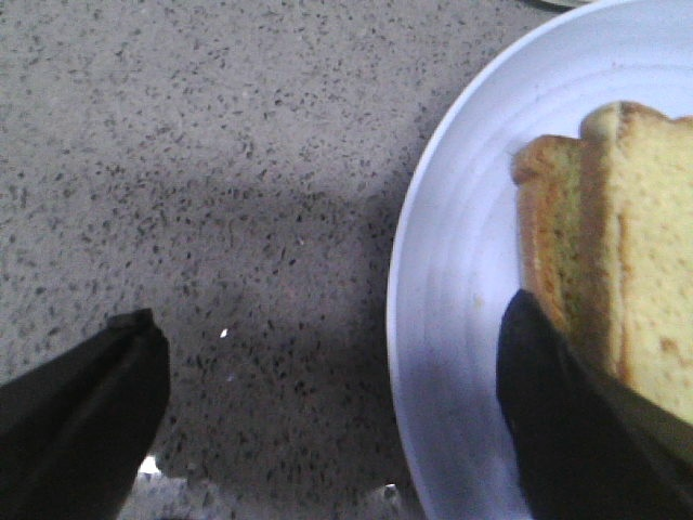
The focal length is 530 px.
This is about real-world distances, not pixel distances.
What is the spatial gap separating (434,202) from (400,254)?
2.8cm

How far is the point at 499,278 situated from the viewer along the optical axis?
18.0 centimetres

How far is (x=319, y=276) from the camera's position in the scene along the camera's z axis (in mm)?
178

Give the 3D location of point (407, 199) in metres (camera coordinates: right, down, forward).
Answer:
(0.017, -0.010, 0.153)

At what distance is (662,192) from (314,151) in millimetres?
107

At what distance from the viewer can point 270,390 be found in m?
0.17

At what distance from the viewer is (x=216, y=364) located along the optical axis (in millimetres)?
169

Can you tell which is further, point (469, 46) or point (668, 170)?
point (469, 46)

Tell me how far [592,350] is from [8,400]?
128 mm

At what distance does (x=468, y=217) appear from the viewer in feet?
0.59

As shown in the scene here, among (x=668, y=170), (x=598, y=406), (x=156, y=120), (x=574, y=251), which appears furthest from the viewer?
(x=156, y=120)

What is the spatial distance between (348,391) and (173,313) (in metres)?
0.06

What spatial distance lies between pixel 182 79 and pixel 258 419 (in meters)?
0.12

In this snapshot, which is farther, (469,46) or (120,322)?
(469,46)

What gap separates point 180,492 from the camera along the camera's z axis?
0.524ft

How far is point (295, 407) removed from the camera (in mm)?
168

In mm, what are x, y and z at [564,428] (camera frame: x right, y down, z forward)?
(34, 31, 85)

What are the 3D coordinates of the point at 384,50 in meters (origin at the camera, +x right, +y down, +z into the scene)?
(0.014, -0.070, 0.200)

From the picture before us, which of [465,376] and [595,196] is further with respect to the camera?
[465,376]

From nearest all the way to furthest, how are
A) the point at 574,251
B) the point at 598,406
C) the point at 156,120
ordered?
the point at 598,406 → the point at 574,251 → the point at 156,120

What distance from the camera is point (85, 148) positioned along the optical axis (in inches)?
7.08

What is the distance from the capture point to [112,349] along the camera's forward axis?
0.08 m

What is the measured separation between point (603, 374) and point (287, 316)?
109mm
